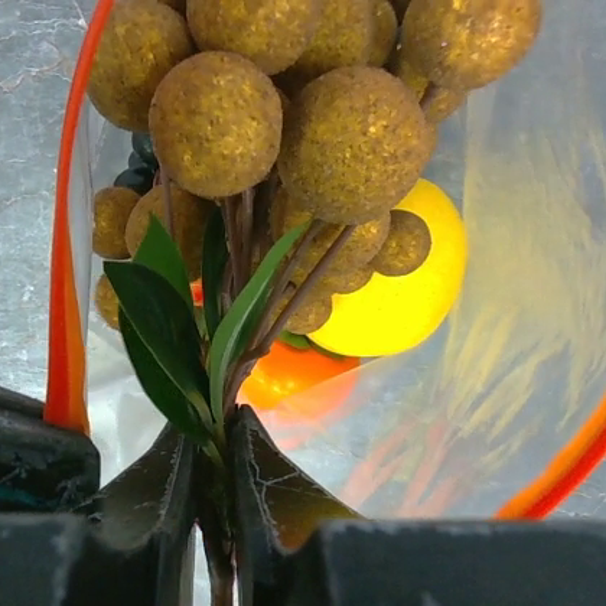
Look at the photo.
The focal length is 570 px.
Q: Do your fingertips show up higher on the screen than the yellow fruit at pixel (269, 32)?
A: No.
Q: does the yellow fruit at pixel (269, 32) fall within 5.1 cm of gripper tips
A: No.
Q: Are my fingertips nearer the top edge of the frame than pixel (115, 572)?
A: Yes.
